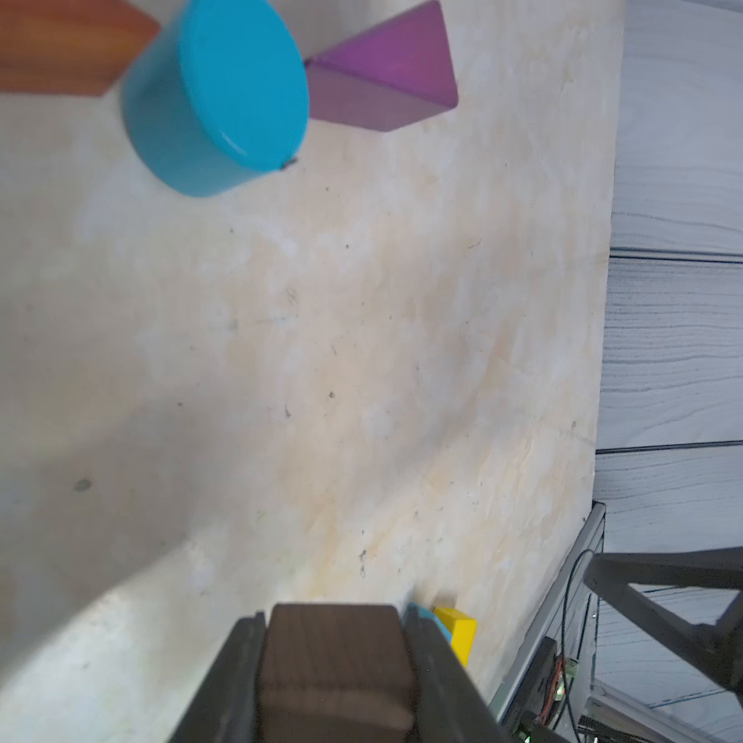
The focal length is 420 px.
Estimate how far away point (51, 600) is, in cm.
8.8
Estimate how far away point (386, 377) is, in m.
0.168
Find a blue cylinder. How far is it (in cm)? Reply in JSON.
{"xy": [215, 86], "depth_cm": 7.1}
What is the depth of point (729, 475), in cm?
50.1
